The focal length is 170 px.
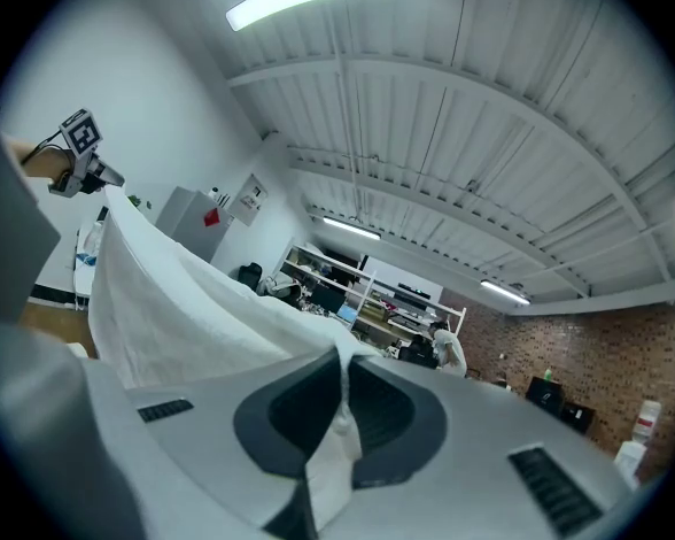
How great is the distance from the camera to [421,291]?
471.4 centimetres

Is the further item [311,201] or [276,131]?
[311,201]

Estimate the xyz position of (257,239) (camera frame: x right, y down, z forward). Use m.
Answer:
(-1.216, -0.460, 2.481)

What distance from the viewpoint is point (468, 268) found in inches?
114.97

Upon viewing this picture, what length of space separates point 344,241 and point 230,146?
2909 mm

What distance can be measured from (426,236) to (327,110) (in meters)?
2.418

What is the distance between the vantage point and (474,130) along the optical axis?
0.904 metres

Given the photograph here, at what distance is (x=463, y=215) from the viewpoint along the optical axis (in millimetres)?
1769

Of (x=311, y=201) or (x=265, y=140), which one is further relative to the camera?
(x=311, y=201)

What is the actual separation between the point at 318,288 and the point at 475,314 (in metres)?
4.711

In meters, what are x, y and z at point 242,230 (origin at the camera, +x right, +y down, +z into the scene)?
(-1.287, -0.533, 2.153)

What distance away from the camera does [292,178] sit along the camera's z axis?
8.440 feet

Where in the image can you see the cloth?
(181, 309)

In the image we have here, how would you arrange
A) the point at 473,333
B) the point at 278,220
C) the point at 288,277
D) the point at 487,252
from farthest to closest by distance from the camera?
the point at 473,333, the point at 278,220, the point at 487,252, the point at 288,277

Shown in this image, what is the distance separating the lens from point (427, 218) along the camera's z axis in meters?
2.346

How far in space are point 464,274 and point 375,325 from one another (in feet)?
6.718

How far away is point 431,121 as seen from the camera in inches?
41.37

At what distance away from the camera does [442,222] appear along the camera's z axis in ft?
7.314
